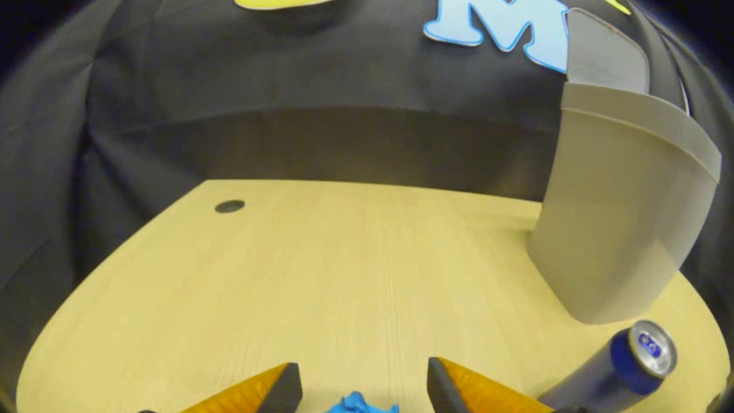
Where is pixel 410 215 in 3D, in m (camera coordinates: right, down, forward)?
(0.071, 0.016, 0.444)

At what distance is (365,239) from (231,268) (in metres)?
0.175

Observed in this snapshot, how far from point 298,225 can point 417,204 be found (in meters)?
0.221

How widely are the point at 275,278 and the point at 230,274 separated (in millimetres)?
55

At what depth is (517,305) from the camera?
9.90 inches

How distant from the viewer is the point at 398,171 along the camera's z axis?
0.576 m

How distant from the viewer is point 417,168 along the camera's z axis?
57.1 centimetres

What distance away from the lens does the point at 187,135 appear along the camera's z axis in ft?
1.823

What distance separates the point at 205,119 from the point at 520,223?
0.709 m

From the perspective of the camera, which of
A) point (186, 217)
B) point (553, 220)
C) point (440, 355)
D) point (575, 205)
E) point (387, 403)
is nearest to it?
point (387, 403)

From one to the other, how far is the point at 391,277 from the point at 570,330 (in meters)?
0.218

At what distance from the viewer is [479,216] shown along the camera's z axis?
46.4 centimetres

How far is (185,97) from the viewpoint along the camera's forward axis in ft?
1.683

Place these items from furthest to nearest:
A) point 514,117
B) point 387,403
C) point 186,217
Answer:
point 514,117 > point 186,217 > point 387,403

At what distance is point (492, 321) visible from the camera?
23.0 centimetres

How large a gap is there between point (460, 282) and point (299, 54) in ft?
1.826

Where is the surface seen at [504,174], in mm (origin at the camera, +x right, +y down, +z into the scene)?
(304, -89, 561)

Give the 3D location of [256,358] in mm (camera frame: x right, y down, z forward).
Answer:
(-89, 134, 175)

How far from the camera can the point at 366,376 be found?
0.170 m

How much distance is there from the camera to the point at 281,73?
502 millimetres

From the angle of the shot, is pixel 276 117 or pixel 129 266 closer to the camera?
pixel 129 266

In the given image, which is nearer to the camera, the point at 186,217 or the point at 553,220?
the point at 553,220

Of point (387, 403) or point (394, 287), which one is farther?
point (394, 287)
